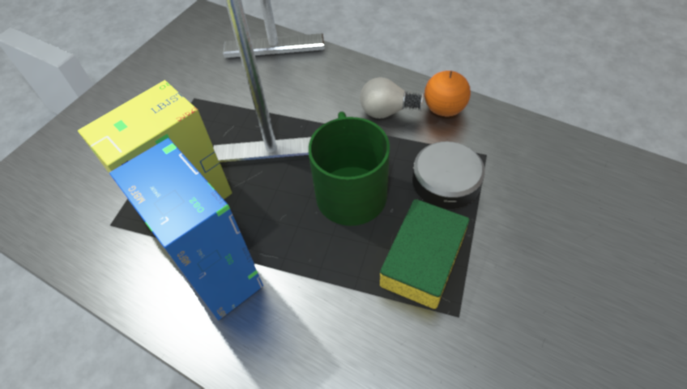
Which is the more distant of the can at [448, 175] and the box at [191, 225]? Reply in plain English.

My answer is the can.

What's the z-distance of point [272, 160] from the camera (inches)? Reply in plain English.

24.9 in, roughly.

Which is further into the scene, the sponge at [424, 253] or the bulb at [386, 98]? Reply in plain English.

The bulb sits farther back.

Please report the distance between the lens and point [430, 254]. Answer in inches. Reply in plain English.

The camera is 20.0 in from point [430, 254].

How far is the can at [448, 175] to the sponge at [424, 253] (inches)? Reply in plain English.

Roughly 4.4 in in a straight line.

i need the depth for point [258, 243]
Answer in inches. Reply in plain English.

Its depth is about 22.4 in.

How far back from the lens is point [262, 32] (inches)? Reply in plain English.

It's about 31.5 in away.

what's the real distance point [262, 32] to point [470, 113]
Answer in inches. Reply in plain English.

It comes to 14.7 in.

